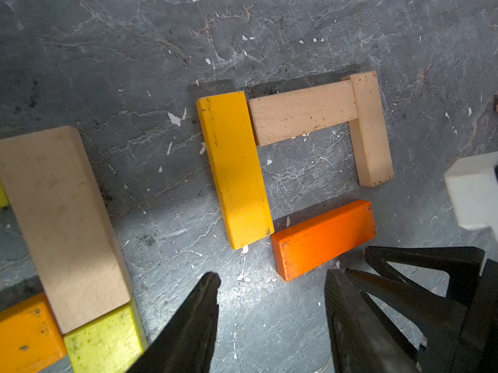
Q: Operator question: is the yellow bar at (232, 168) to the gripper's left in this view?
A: Yes
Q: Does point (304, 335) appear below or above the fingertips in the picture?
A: Below
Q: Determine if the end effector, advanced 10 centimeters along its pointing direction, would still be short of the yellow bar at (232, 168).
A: No
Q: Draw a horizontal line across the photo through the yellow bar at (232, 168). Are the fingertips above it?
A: No
